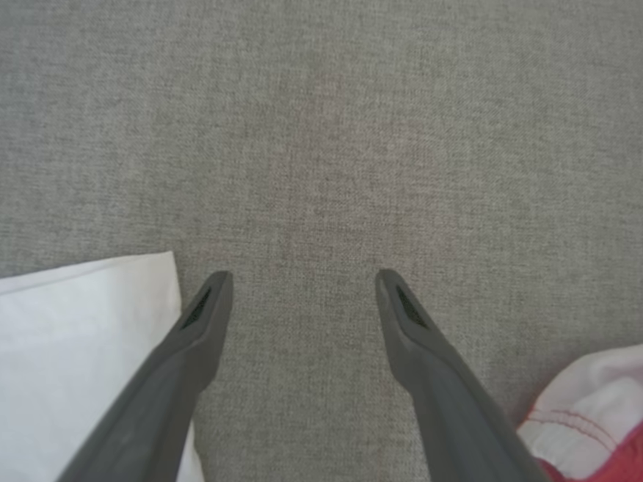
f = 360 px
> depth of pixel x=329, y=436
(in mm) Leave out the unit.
113
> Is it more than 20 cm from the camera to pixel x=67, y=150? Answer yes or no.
No
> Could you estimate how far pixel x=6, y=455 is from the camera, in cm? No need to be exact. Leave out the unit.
10
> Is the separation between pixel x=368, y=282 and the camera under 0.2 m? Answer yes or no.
Yes
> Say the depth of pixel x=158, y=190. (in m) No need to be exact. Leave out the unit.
0.11
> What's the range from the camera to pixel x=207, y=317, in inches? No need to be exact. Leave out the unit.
3
